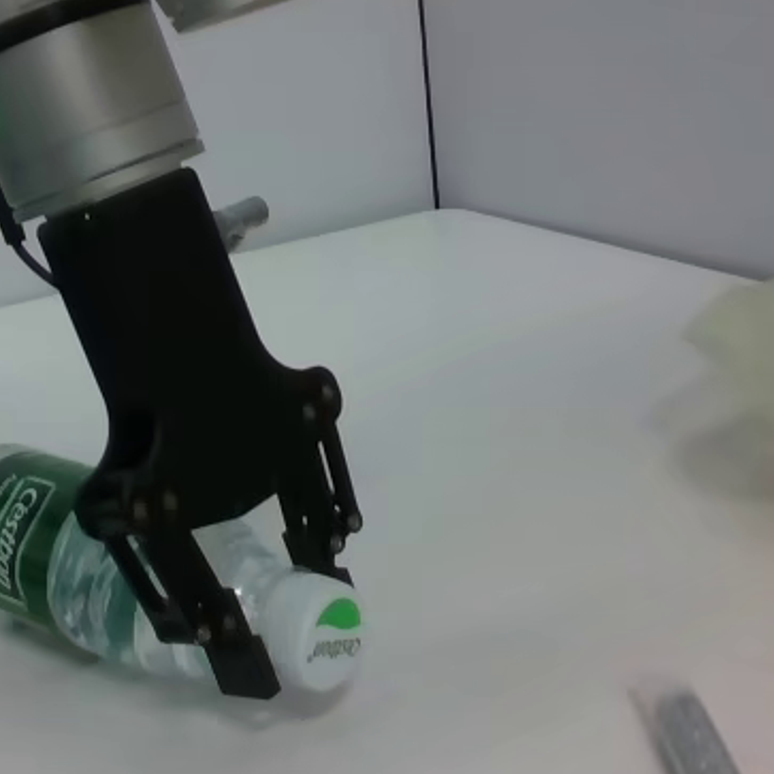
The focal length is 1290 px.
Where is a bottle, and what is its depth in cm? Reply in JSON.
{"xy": [7, 544], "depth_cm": 42.3}
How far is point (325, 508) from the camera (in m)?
0.381
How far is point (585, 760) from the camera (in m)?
0.355
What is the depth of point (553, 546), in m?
0.475
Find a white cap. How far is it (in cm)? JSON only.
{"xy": [310, 619], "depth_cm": 36.1}
